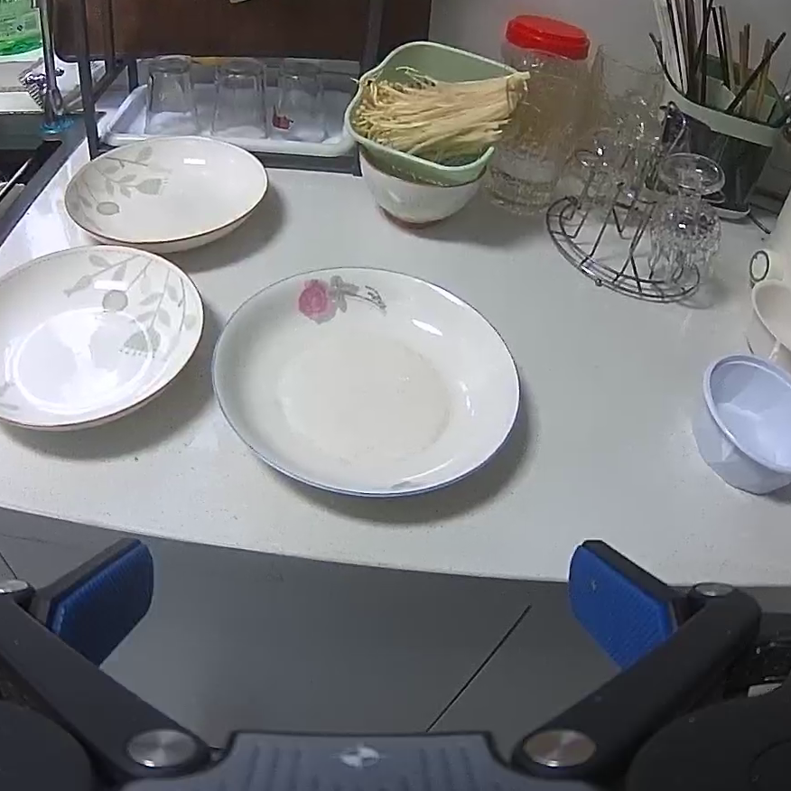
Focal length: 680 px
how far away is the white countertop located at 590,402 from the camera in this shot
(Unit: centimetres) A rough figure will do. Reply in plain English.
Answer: The estimated depth of the white countertop located at 590,402 from the camera is 49 cm.
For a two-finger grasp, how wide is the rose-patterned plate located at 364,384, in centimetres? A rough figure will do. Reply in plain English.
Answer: The estimated width of the rose-patterned plate located at 364,384 is 20 cm.
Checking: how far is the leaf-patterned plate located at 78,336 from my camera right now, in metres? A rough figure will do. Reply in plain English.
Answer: From where the picture was taken, the leaf-patterned plate located at 78,336 is about 0.47 m away.
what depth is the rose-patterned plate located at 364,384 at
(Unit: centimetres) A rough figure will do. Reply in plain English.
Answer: In this image, the depth of the rose-patterned plate located at 364,384 is roughly 47 cm.
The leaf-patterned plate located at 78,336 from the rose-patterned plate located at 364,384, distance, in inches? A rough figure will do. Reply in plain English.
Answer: The distance of the leaf-patterned plate located at 78,336 from the rose-patterned plate located at 364,384 is about 8 in.
